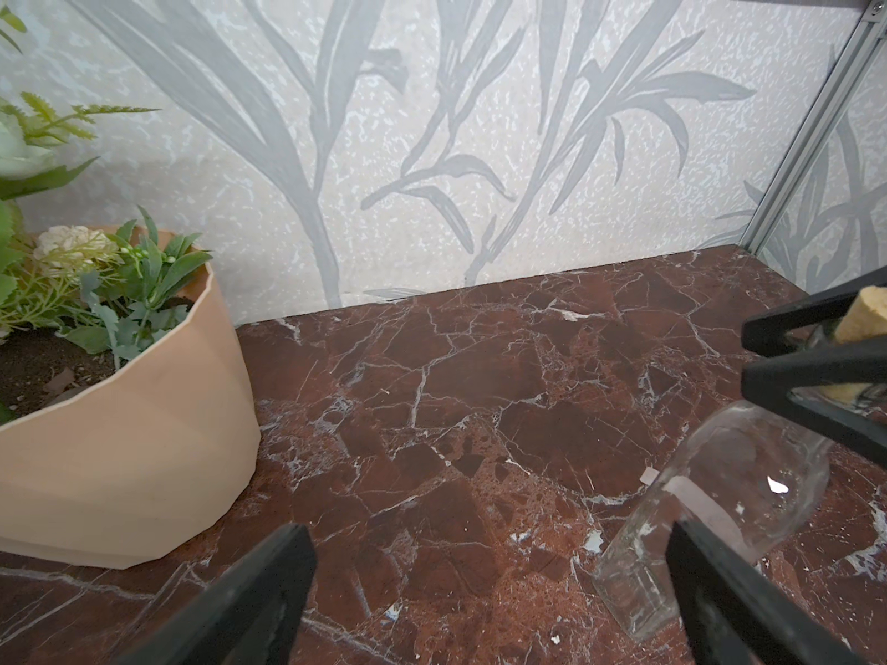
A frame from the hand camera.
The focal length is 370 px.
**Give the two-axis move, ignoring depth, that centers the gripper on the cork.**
13.0 cm to the right / 3.8 cm up

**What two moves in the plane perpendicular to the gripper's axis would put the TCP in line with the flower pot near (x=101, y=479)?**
22.1 cm to the left / 7.8 cm down

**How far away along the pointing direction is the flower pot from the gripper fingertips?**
roughly 9.2 cm

